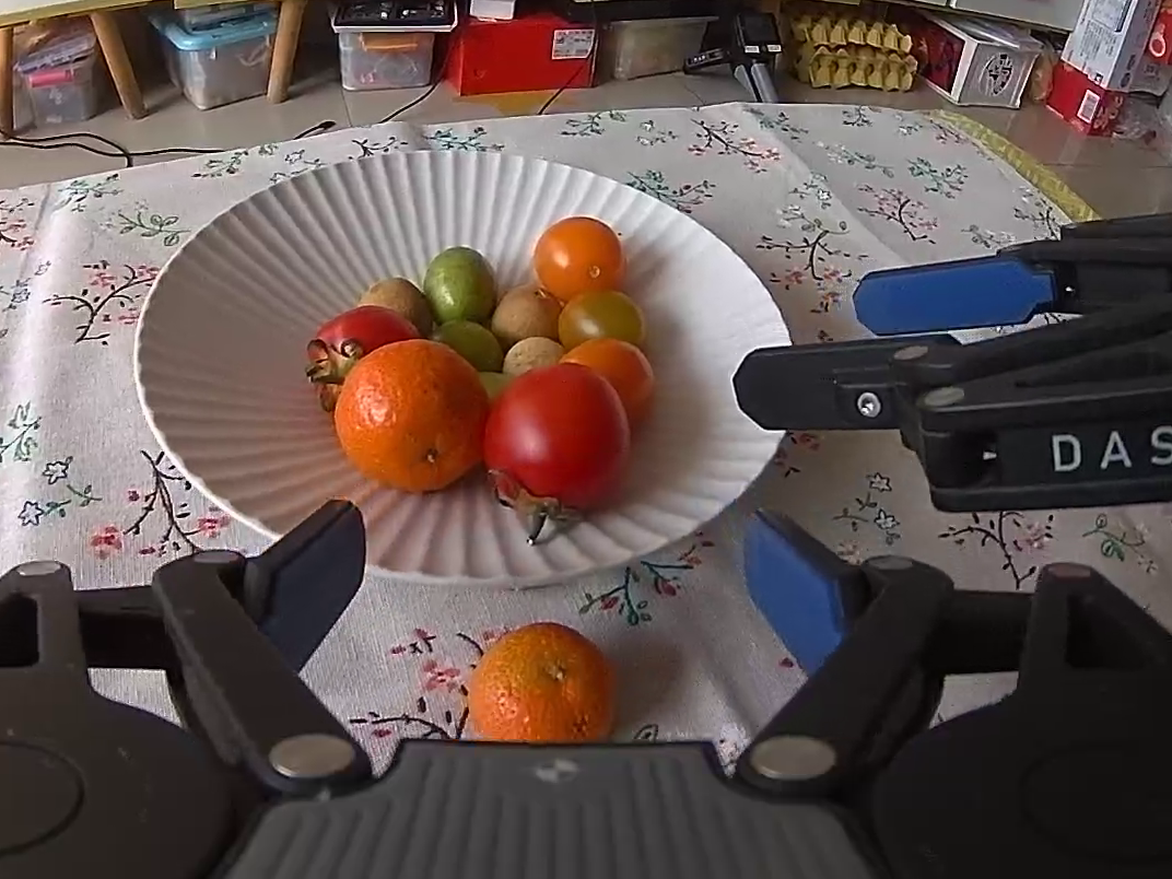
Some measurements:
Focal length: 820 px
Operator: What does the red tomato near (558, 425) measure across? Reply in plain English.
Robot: I'd say 3.9 cm.
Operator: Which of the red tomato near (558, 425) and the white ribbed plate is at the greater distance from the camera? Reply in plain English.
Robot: The white ribbed plate, I'd say.
